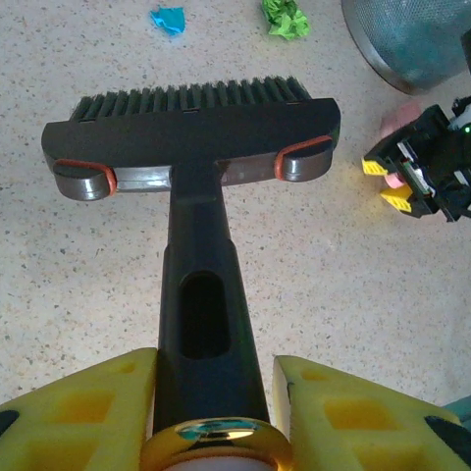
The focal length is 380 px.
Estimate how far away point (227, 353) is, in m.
0.084
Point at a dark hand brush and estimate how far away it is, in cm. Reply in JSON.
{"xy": [196, 129], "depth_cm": 16.2}
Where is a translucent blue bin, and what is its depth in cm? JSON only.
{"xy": [411, 40], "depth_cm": 48.5}
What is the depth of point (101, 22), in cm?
34.2
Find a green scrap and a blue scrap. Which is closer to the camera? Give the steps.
Green scrap: at (286, 16), depth ≈ 41.1 cm
Blue scrap: at (167, 20), depth ≈ 36.7 cm
Comparison: 36.7 < 41.1
Closer: blue scrap
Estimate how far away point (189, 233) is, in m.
0.115
